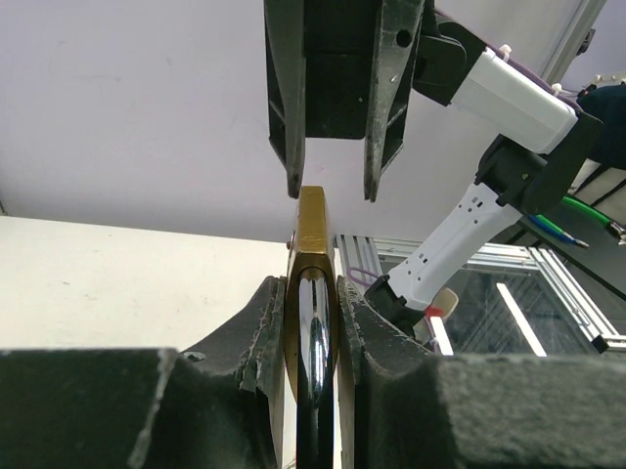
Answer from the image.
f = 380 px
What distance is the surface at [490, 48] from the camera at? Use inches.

Approx. 13.1 in

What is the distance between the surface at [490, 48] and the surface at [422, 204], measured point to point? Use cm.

Approx. 54.4 cm

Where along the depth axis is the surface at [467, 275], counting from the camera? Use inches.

Approx. 34.5 in

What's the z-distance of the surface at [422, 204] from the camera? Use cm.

Approx. 86.2 cm

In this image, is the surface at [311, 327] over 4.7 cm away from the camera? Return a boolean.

True

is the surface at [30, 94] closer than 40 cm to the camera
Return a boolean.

False

